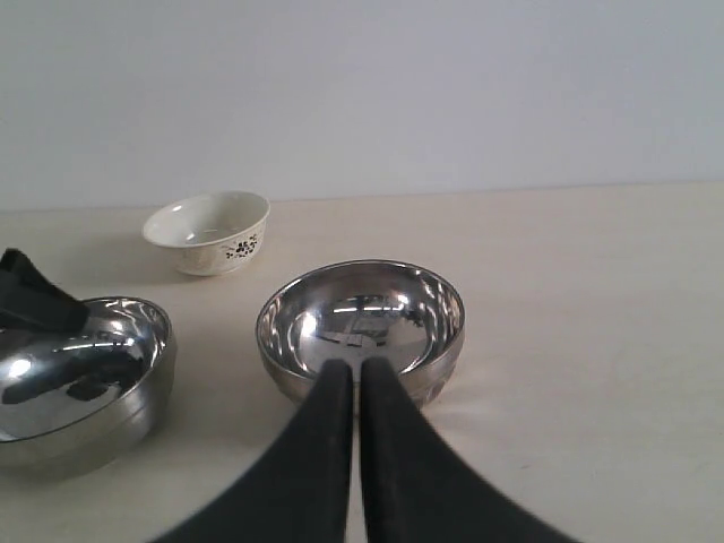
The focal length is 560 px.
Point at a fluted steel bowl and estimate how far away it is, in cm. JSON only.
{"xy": [353, 311], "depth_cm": 41.1}
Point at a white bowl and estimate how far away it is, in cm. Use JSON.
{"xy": [222, 248], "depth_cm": 52.6}
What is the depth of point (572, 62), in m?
0.609
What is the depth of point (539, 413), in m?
0.369
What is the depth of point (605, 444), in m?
0.343
